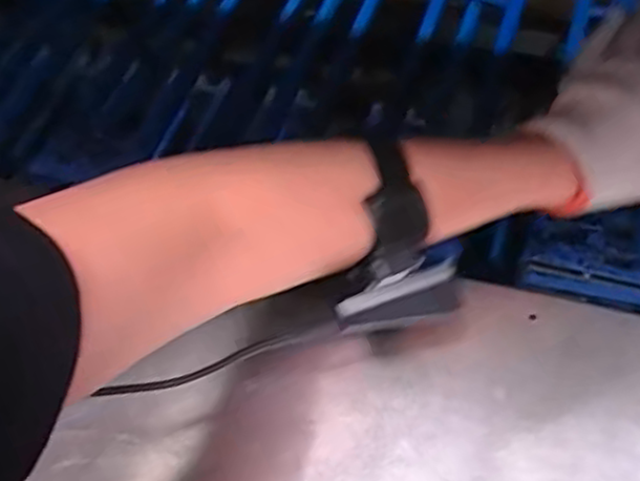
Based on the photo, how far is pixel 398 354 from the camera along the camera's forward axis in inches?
19.73

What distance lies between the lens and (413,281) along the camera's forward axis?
1.409 feet

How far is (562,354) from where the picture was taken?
1.586ft

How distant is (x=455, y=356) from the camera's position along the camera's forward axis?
490 mm

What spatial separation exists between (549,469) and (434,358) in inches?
3.73

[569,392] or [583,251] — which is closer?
[569,392]

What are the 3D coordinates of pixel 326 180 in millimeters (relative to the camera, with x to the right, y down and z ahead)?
(4, -31, 389)

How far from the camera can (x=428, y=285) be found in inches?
16.91

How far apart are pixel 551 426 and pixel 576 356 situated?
0.168 feet

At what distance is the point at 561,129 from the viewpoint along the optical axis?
1.493 feet

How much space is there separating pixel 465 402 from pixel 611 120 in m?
0.192

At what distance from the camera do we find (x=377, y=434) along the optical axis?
1.543 ft

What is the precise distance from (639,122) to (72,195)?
12.61 inches

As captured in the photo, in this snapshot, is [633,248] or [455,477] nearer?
[455,477]

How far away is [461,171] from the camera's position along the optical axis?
1.385ft

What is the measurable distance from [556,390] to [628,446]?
51 mm

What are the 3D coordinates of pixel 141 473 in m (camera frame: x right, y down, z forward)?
(-0.111, 0.144, 0.483)

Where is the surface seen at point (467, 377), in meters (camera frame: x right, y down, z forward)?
(0.092, 0.085, 0.480)

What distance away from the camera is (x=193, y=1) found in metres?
0.800

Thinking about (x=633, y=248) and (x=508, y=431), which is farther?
(x=633, y=248)

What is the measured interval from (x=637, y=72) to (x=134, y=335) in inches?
13.32
